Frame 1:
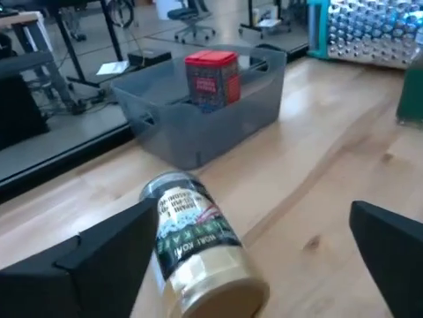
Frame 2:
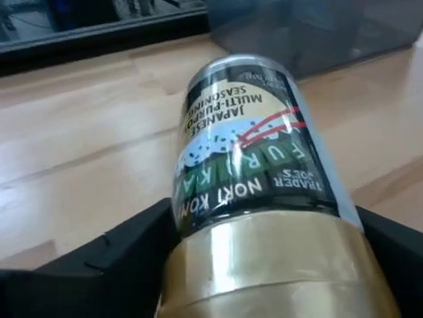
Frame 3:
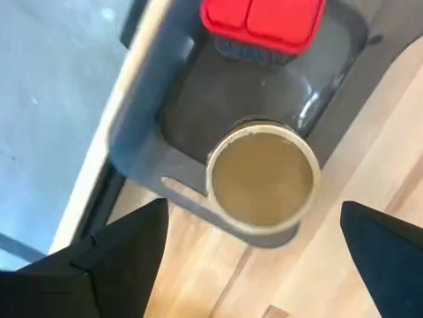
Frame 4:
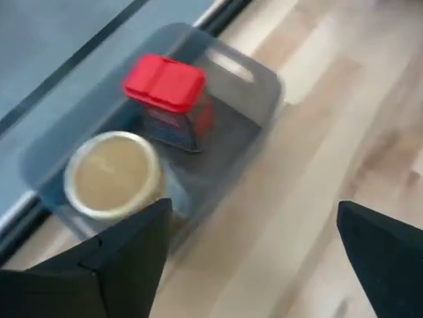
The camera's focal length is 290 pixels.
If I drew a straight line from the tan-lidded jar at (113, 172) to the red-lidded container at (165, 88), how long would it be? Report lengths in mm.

88 millimeters

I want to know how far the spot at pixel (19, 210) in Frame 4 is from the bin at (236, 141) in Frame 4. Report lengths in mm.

Roughly 229 millimeters.

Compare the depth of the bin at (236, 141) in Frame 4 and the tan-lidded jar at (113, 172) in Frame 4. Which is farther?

Farther: the bin

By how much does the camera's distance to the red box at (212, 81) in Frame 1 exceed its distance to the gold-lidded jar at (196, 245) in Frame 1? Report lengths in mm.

Approximately 217 millimeters.

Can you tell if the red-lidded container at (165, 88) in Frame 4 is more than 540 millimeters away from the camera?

no

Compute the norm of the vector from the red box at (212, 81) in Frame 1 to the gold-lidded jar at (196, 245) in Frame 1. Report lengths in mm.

It's about 264 millimeters.

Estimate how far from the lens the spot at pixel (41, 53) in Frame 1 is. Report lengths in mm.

It's about 2509 millimeters away.

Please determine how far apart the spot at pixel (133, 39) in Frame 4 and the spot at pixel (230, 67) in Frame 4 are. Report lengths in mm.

~1406 millimeters

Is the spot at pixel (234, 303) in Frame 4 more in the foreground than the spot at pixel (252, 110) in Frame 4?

yes

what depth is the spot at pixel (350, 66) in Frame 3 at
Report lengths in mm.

234 millimeters or so.

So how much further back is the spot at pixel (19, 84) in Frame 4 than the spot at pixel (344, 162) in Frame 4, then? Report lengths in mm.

Estimated 1234 millimeters.

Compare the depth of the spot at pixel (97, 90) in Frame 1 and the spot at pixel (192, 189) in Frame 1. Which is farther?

The more distant is the spot at pixel (97, 90) in Frame 1.

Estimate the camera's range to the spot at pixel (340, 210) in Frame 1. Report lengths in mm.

Around 243 millimeters.

